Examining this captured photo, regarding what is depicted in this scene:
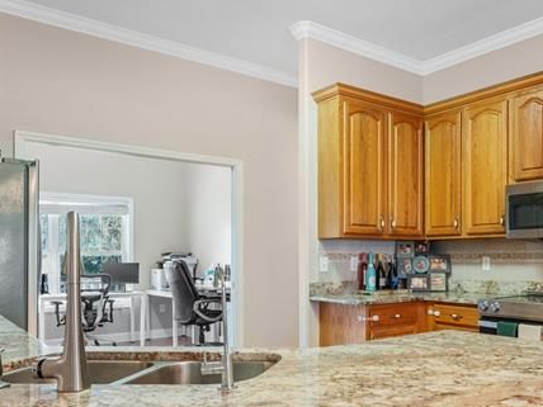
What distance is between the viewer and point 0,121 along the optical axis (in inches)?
159

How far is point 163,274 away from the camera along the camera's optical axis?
8622mm

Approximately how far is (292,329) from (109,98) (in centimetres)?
233

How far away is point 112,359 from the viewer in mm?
1648

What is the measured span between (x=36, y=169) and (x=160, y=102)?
123cm

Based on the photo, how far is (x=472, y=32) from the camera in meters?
4.03

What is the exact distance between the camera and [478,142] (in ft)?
13.0

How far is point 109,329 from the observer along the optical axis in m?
8.60

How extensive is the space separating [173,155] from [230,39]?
0.98 metres

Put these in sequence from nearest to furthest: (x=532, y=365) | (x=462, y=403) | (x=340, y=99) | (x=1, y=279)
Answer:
(x=462, y=403), (x=532, y=365), (x=1, y=279), (x=340, y=99)

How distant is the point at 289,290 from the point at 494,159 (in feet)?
7.11

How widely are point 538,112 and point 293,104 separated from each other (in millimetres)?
2344

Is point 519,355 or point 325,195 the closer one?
point 519,355

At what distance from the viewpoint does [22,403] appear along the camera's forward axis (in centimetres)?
114

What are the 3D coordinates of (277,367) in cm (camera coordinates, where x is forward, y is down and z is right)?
(139, 41, 2)

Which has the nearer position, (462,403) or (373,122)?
(462,403)

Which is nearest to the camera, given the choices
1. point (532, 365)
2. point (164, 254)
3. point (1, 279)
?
point (532, 365)

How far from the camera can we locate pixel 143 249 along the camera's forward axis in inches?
356

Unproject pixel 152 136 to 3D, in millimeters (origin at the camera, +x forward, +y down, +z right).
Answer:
(4531, -475, -817)

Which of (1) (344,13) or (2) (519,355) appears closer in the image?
(2) (519,355)

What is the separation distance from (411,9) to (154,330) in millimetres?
6472

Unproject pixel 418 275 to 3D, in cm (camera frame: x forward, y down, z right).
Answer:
(436, 60, 121)

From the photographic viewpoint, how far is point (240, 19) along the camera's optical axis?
4.13 m
